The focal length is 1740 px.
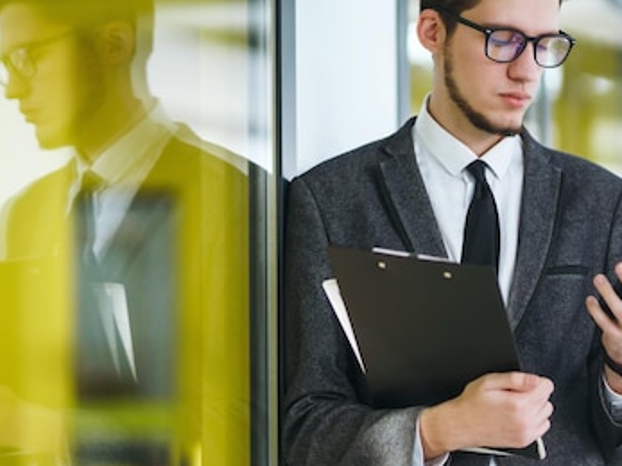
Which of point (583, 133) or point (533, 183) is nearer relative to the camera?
point (533, 183)

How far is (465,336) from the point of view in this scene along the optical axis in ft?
7.28

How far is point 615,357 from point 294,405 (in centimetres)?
46

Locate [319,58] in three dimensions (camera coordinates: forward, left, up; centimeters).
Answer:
(292, -1, 29)

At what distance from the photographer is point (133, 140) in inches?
95.3

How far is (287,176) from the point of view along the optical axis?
2.75 metres

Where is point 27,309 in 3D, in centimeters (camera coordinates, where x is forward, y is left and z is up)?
(215, 35, -9)

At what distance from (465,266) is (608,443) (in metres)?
0.46

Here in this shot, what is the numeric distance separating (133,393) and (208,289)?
0.31 m

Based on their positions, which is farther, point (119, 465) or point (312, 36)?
point (312, 36)

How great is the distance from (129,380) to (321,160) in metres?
0.69

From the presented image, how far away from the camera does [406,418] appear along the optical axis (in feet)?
7.49

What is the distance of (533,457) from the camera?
7.80ft

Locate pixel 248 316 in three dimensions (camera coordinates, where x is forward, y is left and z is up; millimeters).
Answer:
(2770, 99, -132)

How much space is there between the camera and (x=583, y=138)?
4.77m

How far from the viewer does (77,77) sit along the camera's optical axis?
228 centimetres

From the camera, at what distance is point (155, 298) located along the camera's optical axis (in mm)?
2482

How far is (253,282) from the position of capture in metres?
2.78

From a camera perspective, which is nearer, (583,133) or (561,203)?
(561,203)

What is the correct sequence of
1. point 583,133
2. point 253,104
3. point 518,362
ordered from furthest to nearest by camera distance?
1. point 583,133
2. point 253,104
3. point 518,362

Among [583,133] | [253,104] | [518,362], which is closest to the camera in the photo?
[518,362]

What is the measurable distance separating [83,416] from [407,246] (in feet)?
1.74

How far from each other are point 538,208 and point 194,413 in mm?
600
